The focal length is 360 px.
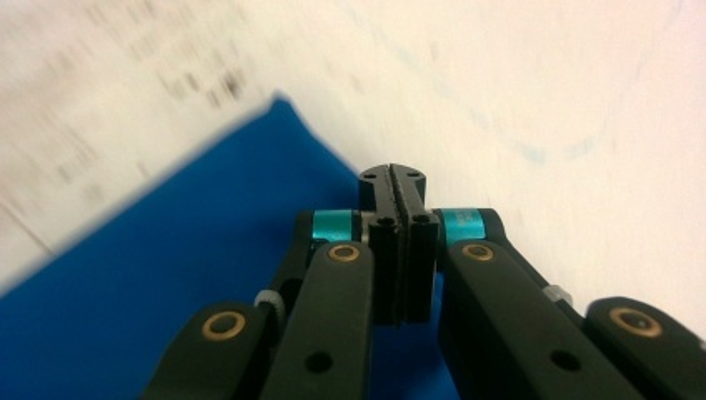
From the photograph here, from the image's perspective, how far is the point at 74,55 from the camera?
12.1 cm

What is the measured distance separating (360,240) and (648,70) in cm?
17.8

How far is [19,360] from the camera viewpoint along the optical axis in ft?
0.300

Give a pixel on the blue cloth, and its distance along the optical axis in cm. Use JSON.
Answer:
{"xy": [152, 275], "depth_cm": 10.3}

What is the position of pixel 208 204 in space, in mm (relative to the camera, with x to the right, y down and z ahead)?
(-44, 1, 112)

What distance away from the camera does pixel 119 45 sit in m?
0.125

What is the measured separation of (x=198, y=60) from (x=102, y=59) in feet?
0.102

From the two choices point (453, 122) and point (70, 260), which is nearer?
point (70, 260)

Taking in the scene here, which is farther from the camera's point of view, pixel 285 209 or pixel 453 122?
pixel 453 122

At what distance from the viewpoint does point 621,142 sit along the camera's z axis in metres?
0.153

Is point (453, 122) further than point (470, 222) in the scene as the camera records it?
Yes

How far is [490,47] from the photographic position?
157 millimetres

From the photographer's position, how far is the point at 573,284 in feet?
0.419

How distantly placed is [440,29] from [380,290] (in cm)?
12.2

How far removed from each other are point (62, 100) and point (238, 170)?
61 mm

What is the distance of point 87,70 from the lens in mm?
120

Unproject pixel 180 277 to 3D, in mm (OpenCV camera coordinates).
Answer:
(-50, 22, 104)

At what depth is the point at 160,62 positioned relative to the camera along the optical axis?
4.96 inches
